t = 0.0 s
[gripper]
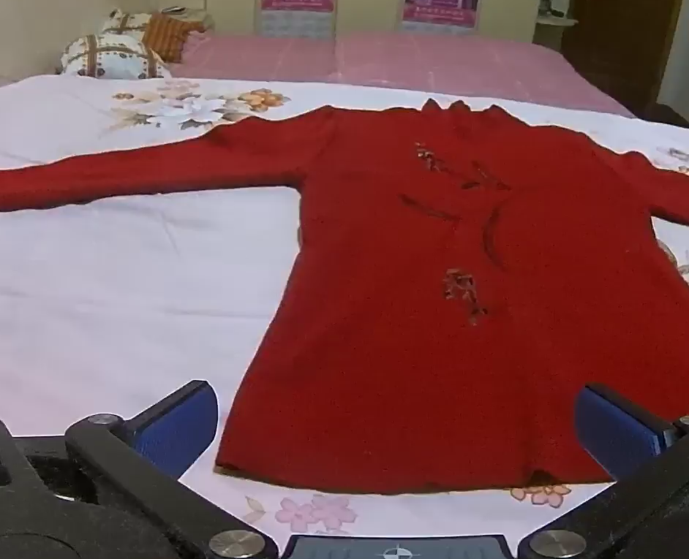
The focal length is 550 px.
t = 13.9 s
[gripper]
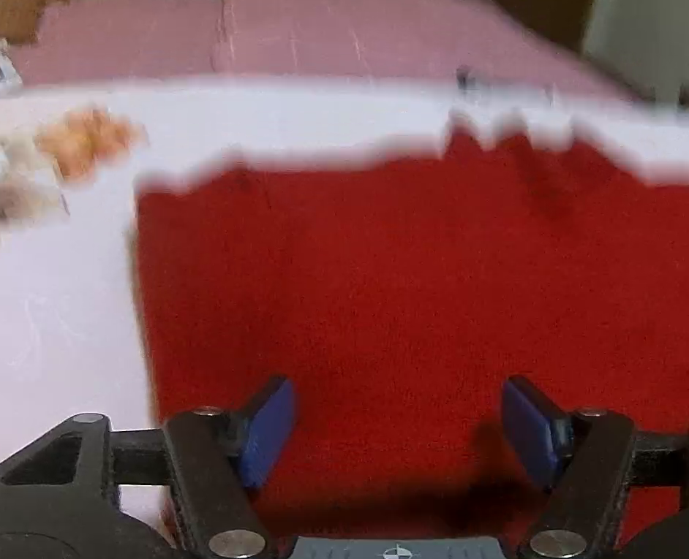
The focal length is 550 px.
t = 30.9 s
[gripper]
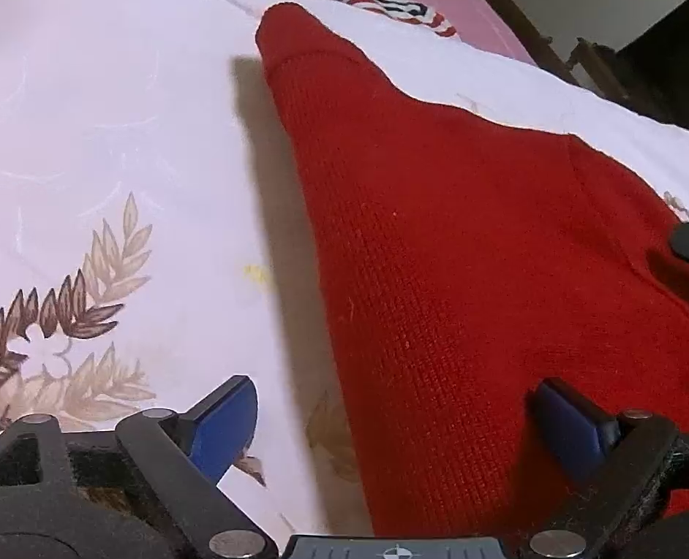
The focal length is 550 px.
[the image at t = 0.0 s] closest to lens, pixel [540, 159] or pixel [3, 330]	pixel [3, 330]
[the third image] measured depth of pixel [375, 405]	5.5 in
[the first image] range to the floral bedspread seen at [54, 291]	15.0 in
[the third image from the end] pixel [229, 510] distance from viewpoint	10.3 in
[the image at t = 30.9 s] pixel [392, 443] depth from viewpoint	5.2 in
